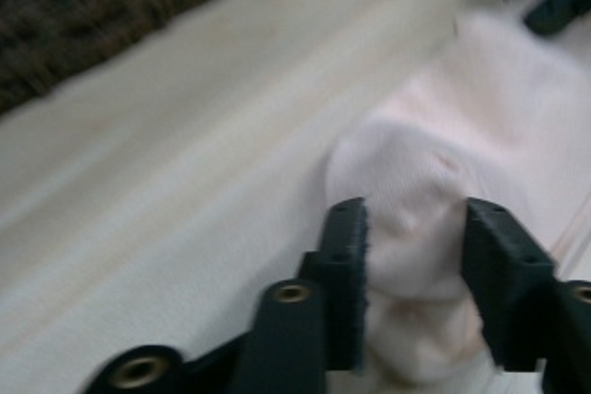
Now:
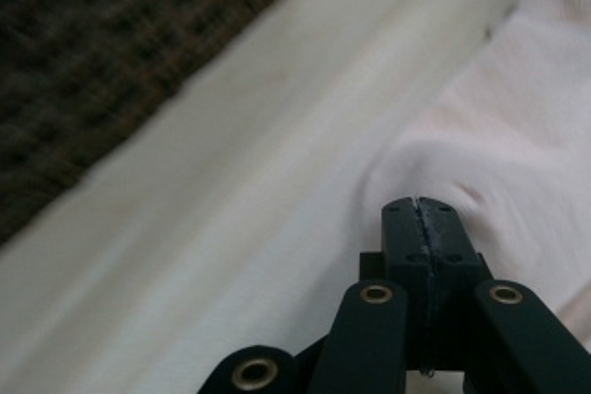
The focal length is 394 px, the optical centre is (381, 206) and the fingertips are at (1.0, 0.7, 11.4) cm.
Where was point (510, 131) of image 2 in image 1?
[469, 124]
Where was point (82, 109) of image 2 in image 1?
[67, 16]
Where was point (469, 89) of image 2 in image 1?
[432, 83]
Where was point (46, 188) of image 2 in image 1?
[15, 90]
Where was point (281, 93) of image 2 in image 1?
[269, 45]
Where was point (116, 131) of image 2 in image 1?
[98, 48]
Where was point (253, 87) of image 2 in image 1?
[243, 36]
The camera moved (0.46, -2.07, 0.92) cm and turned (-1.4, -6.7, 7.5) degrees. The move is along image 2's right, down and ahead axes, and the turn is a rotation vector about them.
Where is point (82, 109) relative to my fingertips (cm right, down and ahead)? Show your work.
Same point in image 1: (67, 16)
Lens distortion: small
Without the rotation = (67, 16) rotated by (1.4, 6.7, -7.5) degrees = (113, 57)
Shift in y = 57 - 109 = -52 px
Pixels from centre = 57 - 206 = -149 px
Depth = (focal length * move down - pixels from centre * move ahead) / shift = (394 * (-2.07) - (-149) * 0.92) / (-52) = (-815.58 - (-137.08)) / (-52) = -678.5 / (-52) = 13.0 cm
Right of the camera: about -10.0 cm
Down from the camera: about -3.3 cm
From the fingertips = (right, down, depth) - fingertips = (-10.0, -3.3, 13.0) - (1.0, 0.7, 11.4) = (-11.0, -4.0, 1.6) cm
Between the fingers? no
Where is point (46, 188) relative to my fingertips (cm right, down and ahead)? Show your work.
Same point in image 1: (15, 90)
Lens distortion: small
Without the rotation = (15, 90) rotated by (1.4, 6.7, -7.5) degrees = (80, 133)
Shift in y = 133 - 188 = -55 px
Pixels from centre = 133 - 206 = -73 px
Depth = (focal length * move down - pixels from centre * move ahead) / shift = (394 * (-2.07) - (-73) * 0.92) / (-55) = (-815.58 - (-67.16)) / (-55) = -748.42 / (-55) = 13.6 cm
Right of the camera = (x - centre x) * depth / focal length = (46 - 381) * 13.6 / 394 = -11.6 cm
Down from the camera = (y - centre y) * depth / focal length = (188 - 206) * 13.6 / 394 = -0.6 cm
From the fingertips = (right, down, depth) - fingertips = (-11.6, -0.6, 13.6) - (1.0, 0.7, 11.4) = (-12.6, -1.3, 2.2) cm
Between the fingers? no
